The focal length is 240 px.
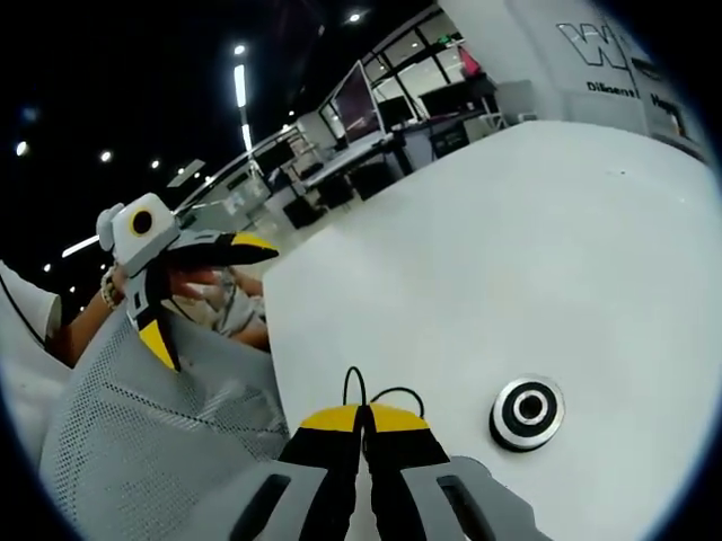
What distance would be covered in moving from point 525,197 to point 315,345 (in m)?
0.327

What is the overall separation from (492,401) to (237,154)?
585.2cm

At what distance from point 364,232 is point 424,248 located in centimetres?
14.3

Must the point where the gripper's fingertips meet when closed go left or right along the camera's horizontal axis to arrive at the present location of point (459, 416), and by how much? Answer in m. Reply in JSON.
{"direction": "right", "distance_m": 0.055}

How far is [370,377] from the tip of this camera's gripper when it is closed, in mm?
52

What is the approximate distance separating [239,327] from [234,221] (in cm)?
484.8

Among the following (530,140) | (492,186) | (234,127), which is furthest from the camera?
(234,127)

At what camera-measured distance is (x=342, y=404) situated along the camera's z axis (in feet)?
0.551

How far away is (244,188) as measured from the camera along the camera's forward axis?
14.570ft

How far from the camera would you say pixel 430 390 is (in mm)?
146

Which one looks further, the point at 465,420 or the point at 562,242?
the point at 562,242

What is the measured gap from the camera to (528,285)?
6.51 inches

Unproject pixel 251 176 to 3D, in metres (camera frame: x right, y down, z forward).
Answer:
(-2.474, -2.401, 4.404)

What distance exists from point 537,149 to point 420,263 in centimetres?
46.1

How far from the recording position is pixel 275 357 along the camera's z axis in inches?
9.78

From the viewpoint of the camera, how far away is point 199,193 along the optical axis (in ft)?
13.459

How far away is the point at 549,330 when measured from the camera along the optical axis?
12.9 cm

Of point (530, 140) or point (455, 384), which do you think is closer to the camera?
point (455, 384)

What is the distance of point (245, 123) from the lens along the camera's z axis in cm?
329.9

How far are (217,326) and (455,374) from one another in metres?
0.665

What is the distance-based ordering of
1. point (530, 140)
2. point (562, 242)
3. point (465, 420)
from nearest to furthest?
point (465, 420) → point (562, 242) → point (530, 140)

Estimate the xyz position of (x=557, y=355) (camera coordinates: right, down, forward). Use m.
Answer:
(0.127, 0.046, 0.113)

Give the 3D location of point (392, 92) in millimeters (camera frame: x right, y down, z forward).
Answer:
(498, -3450, 3207)

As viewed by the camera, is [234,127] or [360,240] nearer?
[360,240]

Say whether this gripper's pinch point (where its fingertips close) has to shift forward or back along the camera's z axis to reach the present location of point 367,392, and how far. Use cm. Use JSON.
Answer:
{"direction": "forward", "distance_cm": 4.1}

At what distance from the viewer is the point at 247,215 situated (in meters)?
4.608

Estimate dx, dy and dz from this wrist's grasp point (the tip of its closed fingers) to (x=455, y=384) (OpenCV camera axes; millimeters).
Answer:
(56, 4, 15)
